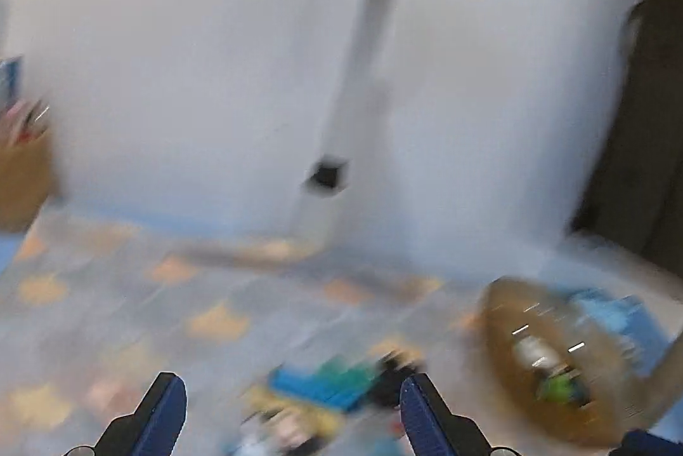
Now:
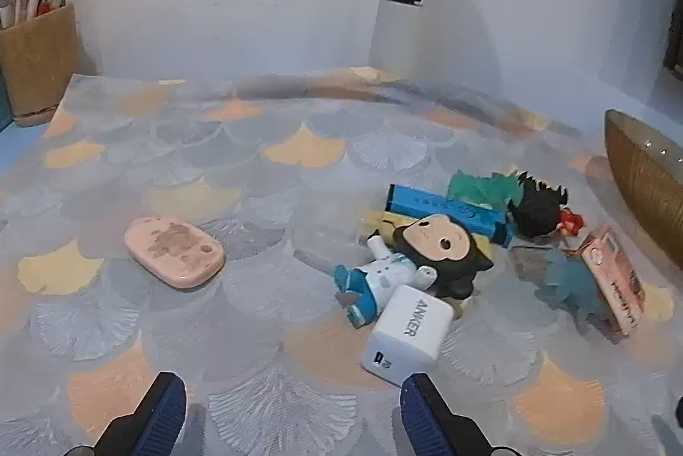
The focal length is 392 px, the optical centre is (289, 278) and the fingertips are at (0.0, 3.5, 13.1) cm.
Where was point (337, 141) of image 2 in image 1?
[248, 316]
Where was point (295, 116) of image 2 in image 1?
[220, 286]
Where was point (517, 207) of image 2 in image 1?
[374, 385]
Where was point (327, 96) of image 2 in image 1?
[248, 268]
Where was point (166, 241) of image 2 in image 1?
[116, 403]
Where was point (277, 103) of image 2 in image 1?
[209, 269]
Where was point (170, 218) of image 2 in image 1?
[120, 377]
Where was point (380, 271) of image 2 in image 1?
[247, 447]
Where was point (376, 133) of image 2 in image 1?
[280, 309]
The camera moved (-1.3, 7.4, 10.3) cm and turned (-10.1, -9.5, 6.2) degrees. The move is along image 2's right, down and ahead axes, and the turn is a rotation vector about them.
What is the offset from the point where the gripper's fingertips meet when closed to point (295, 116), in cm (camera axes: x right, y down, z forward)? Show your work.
Match in image 1: (220, 286)
Lens distortion: too large to triangulate
Depth by eye ≈ 29.8 cm
Right of the camera ≈ 0.5 cm
Down from the camera ≈ -13.0 cm
Offset = (right, down, depth) − fingertips = (0.5, -13.0, 29.8) − (0.0, 3.5, 13.1) = (0.5, -16.5, 16.7) cm
Would the fingertips close on that exact spot? no
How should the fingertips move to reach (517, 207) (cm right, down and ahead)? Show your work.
Match in image 1: (374, 385)
Lens distortion: too large to triangulate
Depth by eye ≈ 20.9 cm
Right of the camera ≈ 14.1 cm
Down from the camera ≈ -4.3 cm
Offset = (right, down, depth) − fingertips = (14.1, -4.3, 20.9) − (0.0, 3.5, 13.1) = (14.1, -7.8, 7.8) cm
Would the fingertips close on that exact spot? no
